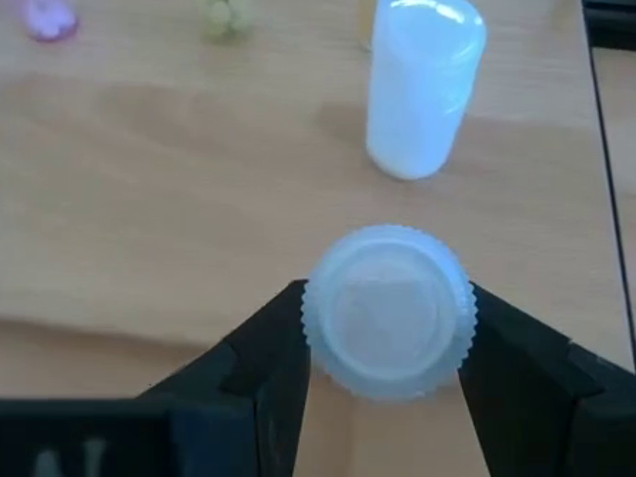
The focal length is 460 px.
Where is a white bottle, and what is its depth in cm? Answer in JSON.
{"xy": [432, 32], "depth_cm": 13.1}
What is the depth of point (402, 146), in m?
0.163
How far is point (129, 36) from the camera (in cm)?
21.3
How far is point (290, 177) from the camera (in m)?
0.179
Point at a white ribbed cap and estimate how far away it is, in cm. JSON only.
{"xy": [388, 293], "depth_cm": 8.5}
